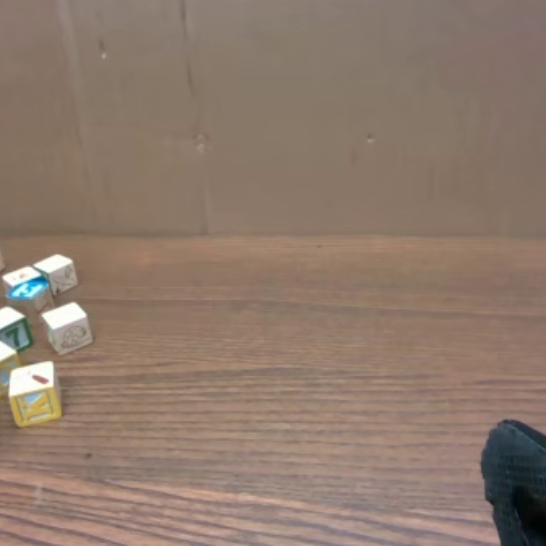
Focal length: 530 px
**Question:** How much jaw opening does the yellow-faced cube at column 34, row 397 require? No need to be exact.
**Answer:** 3 cm

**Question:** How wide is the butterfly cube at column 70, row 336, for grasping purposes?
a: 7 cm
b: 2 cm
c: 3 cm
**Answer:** c

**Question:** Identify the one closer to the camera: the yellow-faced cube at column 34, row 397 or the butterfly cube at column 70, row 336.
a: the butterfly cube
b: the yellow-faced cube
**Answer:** b

